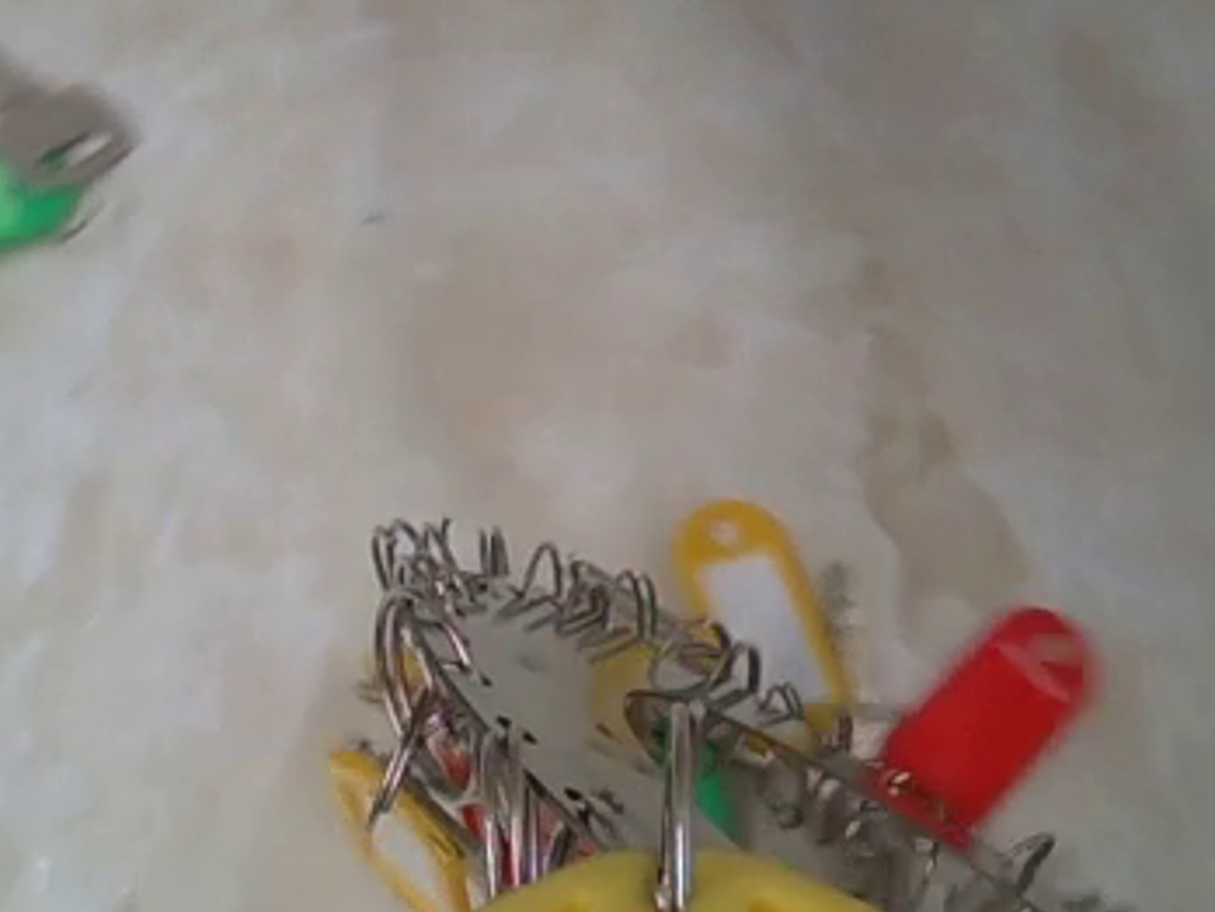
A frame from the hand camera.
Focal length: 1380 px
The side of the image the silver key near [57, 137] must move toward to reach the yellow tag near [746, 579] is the right.
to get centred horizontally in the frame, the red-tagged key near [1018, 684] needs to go left.
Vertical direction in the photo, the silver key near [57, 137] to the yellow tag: down.
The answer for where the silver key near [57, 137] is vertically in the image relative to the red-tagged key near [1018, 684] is up.
